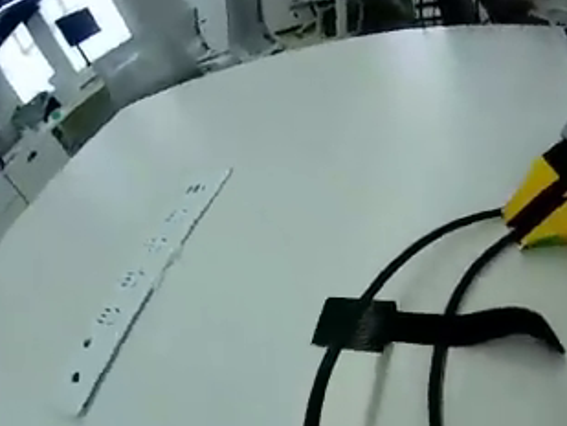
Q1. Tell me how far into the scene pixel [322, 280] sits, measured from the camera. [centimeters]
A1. ~25.2 cm

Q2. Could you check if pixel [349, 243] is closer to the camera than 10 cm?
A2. no

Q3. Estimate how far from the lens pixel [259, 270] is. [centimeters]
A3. ~28.2 cm

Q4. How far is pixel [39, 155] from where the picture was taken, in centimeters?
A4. ~187.9 cm

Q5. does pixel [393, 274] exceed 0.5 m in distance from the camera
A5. no

